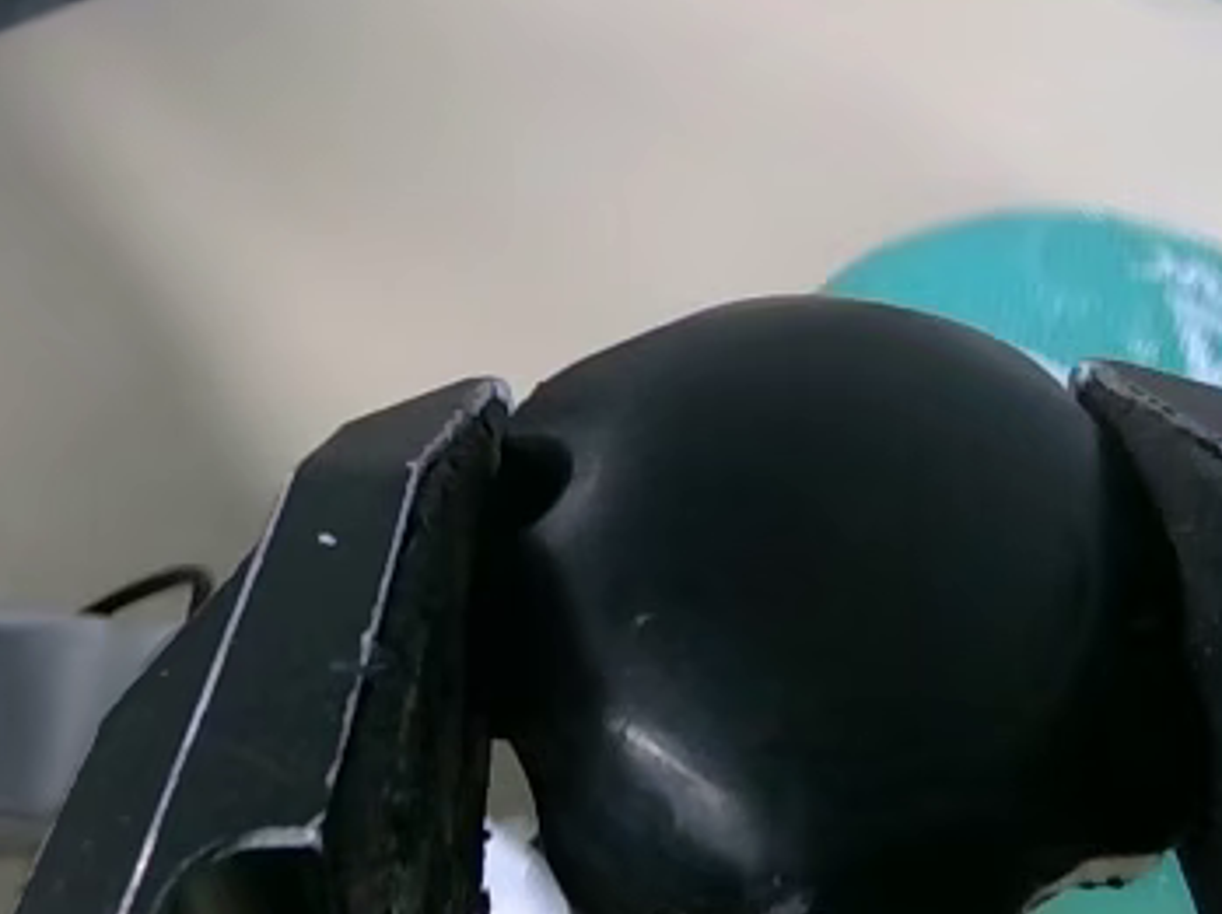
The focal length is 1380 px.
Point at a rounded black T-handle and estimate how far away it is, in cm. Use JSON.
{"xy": [835, 663], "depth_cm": 7.5}
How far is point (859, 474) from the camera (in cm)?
8.2
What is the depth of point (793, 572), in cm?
7.8
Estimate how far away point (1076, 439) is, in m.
0.088
